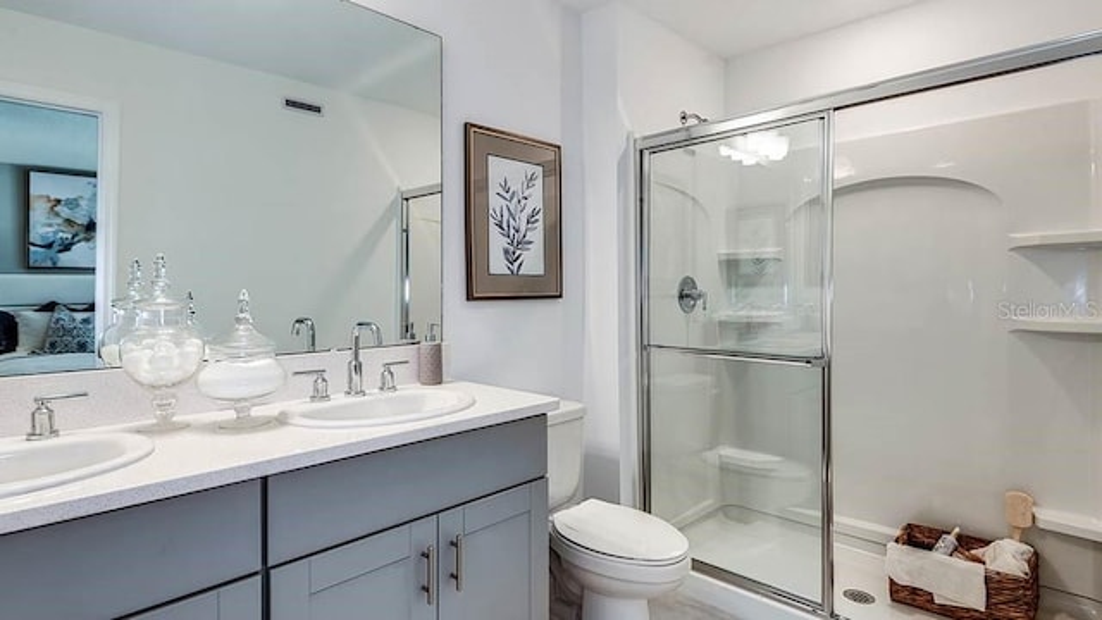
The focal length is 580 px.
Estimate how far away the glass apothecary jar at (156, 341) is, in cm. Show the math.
Endpoints: (161, 252), (146, 431)
True size ≈ 39.6 cm
Size in the image = √((161 − 146)² + (431 − 252)²) = 180 px
Distance from the camera = focal length × true size / size in the image = 580 × 39.6 / 180 = 127.6 cm
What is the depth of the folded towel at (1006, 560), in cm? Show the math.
Endpoints: (971, 551), (1029, 563)
True size ≈ 21.6 cm
Size in the image = √((1029 − 971)² + (563 − 551)²) = 59 px
Distance from the camera = focal length × true size / size in the image = 580 × 21.6 / 59 = 212.3 cm
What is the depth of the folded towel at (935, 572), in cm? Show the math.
Endpoints: (884, 564), (986, 590)
True size ≈ 37.8 cm
Size in the image = √((986 − 884)² + (590 − 564)²) = 105 px
Distance from the camera = focal length × true size / size in the image = 580 × 37.8 / 105 = 208.8 cm
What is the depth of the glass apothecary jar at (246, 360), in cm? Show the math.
Endpoints: (244, 289), (220, 429)
True size ≈ 32.6 cm
Size in the image = √((244 − 220)² + (429 − 289)²) = 142 px
Distance from the camera = focal length × true size / size in the image = 580 × 32.6 / 142 = 133.2 cm
